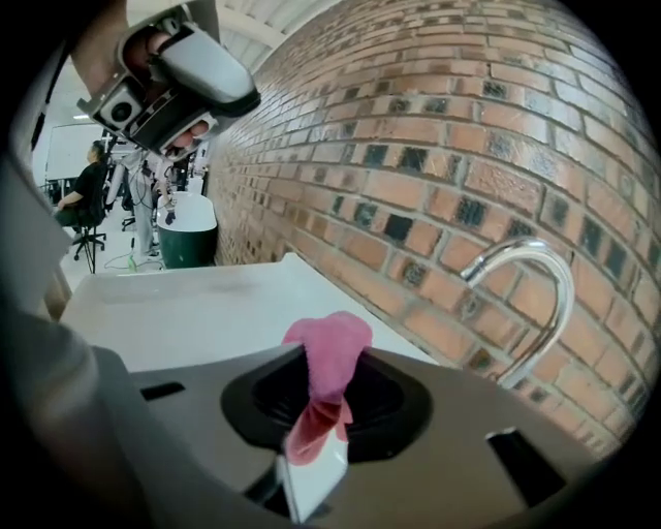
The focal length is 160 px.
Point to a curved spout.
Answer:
[564,293]

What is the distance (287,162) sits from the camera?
0.470m

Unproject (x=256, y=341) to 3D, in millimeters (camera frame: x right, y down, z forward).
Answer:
(-121, 131, 227)

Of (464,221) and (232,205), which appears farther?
(232,205)

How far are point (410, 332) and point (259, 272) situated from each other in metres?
0.359

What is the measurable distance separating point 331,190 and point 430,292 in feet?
0.977

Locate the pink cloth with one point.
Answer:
[325,376]

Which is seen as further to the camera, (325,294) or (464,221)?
(325,294)

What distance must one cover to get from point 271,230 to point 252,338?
0.419 metres

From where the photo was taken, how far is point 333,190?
0.345 m

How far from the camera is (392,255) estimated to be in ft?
0.858

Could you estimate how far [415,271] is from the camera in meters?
0.237

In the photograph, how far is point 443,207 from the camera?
0.199 meters

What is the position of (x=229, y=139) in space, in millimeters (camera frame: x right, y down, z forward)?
(-1076, -1317, 1244)

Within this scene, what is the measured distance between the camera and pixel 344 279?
1.107 ft

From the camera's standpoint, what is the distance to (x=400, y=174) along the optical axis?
23.9 centimetres

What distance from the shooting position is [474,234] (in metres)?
0.173

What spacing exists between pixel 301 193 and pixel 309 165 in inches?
3.27

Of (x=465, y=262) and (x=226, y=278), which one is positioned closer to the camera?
(x=465, y=262)
